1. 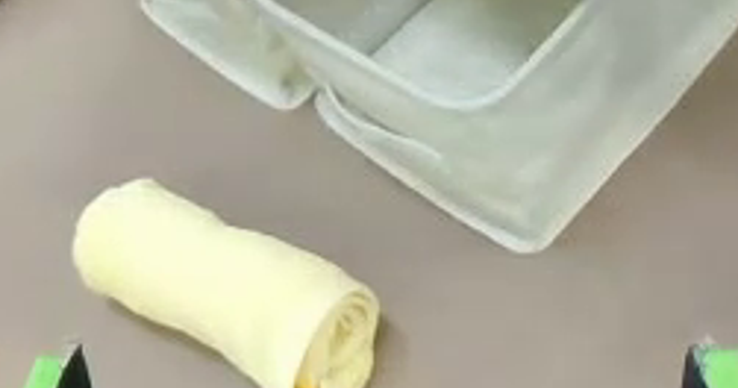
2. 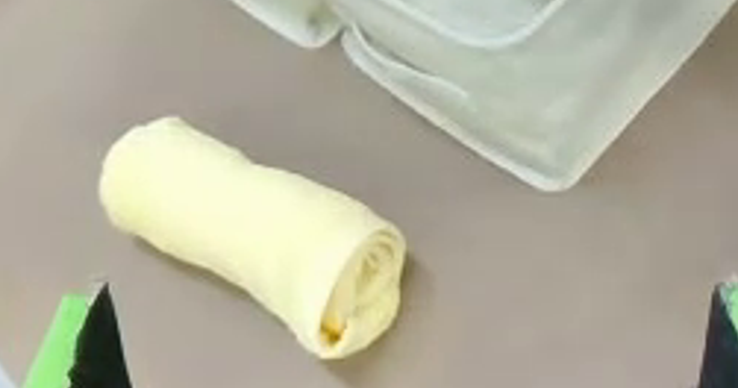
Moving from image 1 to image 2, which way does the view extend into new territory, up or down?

Down.

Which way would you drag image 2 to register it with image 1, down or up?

Down.

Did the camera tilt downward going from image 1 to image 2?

Yes.

